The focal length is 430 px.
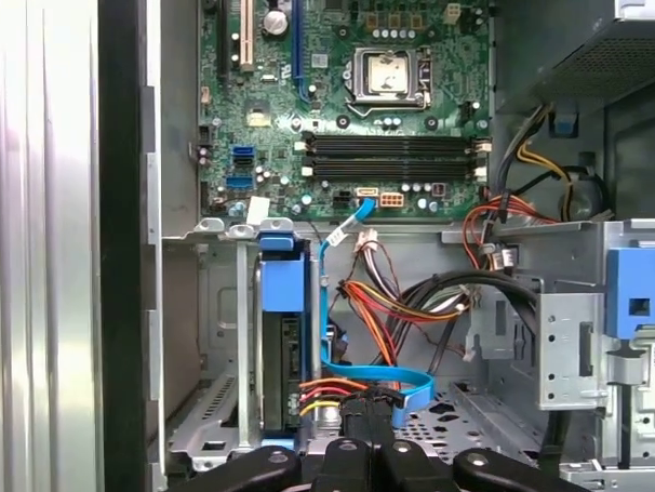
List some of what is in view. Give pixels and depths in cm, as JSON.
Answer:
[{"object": "disk", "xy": [283, 348], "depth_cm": 22.7}]

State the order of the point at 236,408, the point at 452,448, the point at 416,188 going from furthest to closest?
the point at 416,188, the point at 236,408, the point at 452,448

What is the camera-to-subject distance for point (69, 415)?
375 mm

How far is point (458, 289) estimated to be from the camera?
0.360m

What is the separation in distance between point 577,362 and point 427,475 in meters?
0.163

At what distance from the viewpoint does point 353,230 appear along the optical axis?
1.219ft

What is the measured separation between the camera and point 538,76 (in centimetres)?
30.7

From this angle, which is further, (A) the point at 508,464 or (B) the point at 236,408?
(B) the point at 236,408

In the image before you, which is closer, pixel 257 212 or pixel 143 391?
pixel 143 391

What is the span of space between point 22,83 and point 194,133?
16.6 cm

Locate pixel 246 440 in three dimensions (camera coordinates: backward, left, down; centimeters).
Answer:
(-22.4, 4.3, 10.3)

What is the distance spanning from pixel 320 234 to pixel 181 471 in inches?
8.46

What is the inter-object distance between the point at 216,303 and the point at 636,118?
38.3 centimetres

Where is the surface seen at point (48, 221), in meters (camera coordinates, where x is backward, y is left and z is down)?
(-0.376, 0.247, -0.022)

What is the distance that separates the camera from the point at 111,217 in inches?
8.02

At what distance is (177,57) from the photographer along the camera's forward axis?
1.052 ft

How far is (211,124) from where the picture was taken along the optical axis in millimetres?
361

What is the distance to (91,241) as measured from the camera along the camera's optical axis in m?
0.379
